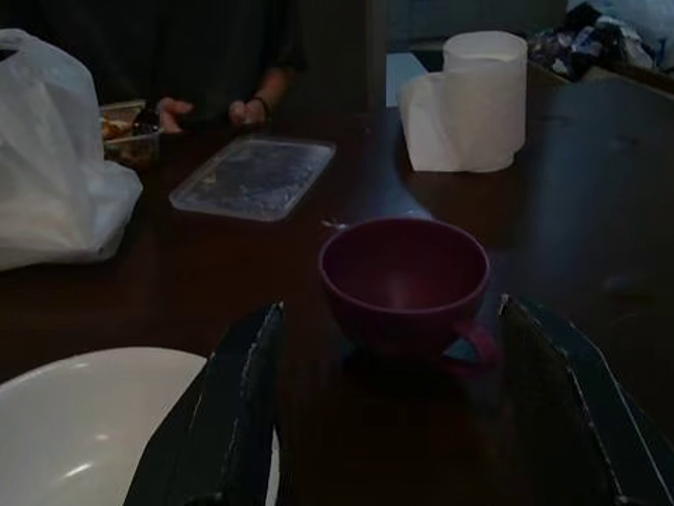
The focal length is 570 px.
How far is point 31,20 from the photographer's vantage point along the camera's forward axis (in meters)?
0.824

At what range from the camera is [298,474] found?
0.908ft

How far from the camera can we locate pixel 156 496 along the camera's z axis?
0.066 metres

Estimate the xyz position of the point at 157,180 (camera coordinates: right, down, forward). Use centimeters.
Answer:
(-17.7, -7.2, 56.7)

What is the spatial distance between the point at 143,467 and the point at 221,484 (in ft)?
0.035

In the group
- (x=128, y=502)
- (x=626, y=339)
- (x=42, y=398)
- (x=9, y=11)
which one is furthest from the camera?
(x=9, y=11)

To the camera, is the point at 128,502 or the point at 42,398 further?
the point at 42,398

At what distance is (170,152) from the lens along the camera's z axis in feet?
2.045

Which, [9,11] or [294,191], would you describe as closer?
[294,191]

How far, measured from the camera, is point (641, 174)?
0.532m

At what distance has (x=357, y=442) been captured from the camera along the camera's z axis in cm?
29.1

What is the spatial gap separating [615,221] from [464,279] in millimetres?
213

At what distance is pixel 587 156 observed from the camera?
0.570 metres

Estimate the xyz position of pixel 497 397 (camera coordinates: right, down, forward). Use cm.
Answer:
(8.8, 7.9, 31.1)

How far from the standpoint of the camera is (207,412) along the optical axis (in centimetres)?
7.7

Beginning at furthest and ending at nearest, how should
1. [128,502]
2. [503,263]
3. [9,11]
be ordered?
[9,11]
[503,263]
[128,502]

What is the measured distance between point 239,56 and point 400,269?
66.3 centimetres

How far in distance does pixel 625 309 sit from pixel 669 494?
34.2 cm

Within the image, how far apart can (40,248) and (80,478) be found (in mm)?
203

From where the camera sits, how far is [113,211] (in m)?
0.440

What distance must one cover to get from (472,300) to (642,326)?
147 mm

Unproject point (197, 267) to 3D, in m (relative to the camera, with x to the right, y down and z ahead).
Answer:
(-0.106, 0.011, 0.436)

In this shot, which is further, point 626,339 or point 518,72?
point 518,72
